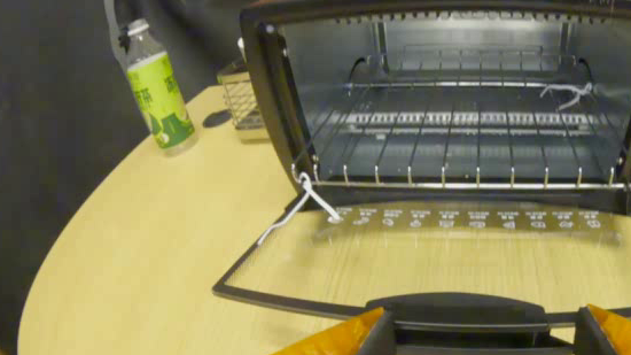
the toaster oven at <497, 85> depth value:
34.9 centimetres
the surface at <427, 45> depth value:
38.0 centimetres
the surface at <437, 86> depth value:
37.6 centimetres
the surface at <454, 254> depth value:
23.7 centimetres
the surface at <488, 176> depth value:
24.7 centimetres
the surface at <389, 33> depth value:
37.7 centimetres
